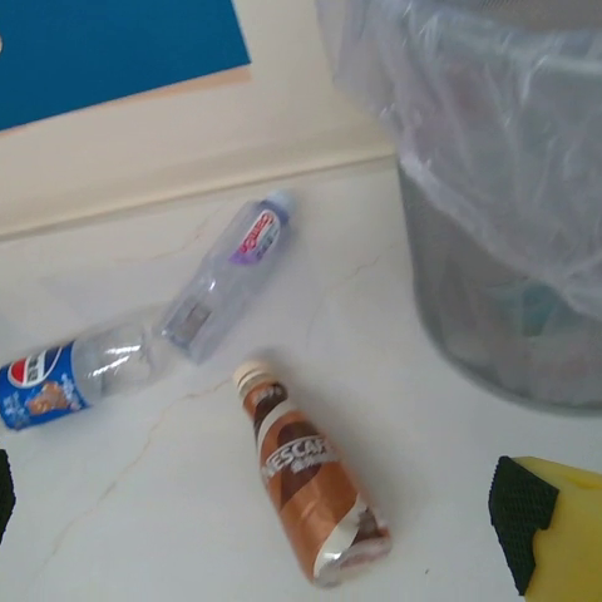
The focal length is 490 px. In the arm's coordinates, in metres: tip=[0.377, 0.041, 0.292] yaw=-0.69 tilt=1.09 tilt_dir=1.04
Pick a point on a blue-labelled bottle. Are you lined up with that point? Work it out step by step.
Blue-labelled bottle: pixel (47, 384)
Going straight down, the gripper lands at: (370, 589)
Gap right in the picture ≈ -0.244 m
Gap up in the picture ≈ 0.148 m
Picture right, in the arm's axes = (cos(yaw), sin(yaw)) = (cos(-0.69), sin(-0.69)) = (0.771, -0.637)
Picture up, in the arm's axes = (-sin(yaw), cos(yaw)) = (0.637, 0.771)
Move = gap right · picture right + gap up · picture up = -0.244 · (0.771, -0.637) + 0.148 · (0.637, 0.771) = (-0.094, 0.270) m
Target = tip + move = (0.377, 0.041) + (-0.094, 0.270) = (0.283, 0.311) m
Length of the move = √((-0.094)² + 0.270²) = 0.286 m
Lined up (within 0.02 m)? 0.286 ≥ 0.02, so no
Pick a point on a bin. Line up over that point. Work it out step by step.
Bin: pixel (523, 287)
Going straight down, the gripper lands at: (370, 589)
Gap right in the picture ≈ 0.100 m
Gap up in the picture ≈ 0.116 m
Picture right, in the arm's axes = (cos(yaw), sin(yaw)) = (cos(-0.69), sin(-0.69)) = (0.771, -0.637)
Picture up, in the arm's axes = (-sin(yaw), cos(yaw)) = (0.637, 0.771)
Move = gap right · picture right + gap up · picture up = 0.100 · (0.771, -0.637) + 0.116 · (0.637, 0.771) = (0.151, 0.026) m
Target = tip + move = (0.377, 0.041) + (0.151, 0.026) = (0.528, 0.067) m
Length of the move = √(0.151² + 0.026²) = 0.153 m
Lined up before the move (within 0.02 m)? 0.153 ≥ 0.02, so no
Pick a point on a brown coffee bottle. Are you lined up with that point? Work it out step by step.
Brown coffee bottle: pixel (310, 482)
Going straight down, the gripper lands at: (370, 589)
Gap right in the picture ≈ -0.025 m
Gap up in the picture ≈ 0.054 m
Picture right, in the arm's axes = (cos(yaw), sin(yaw)) = (cos(-0.69), sin(-0.69)) = (0.771, -0.637)
Picture up, in the arm's axes = (-sin(yaw), cos(yaw)) = (0.637, 0.771)
Move = gap right · picture right + gap up · picture up = -0.025 · (0.771, -0.637) + 0.054 · (0.637, 0.771) = (0.015, 0.058) m
Target = tip + move = (0.377, 0.041) + (0.015, 0.058) = (0.392, 0.099) m
Length of the move = √(0.015² + 0.058²) = 0.060 m
Lined up (within 0.02 m)? 0.060 ≥ 0.02, so no
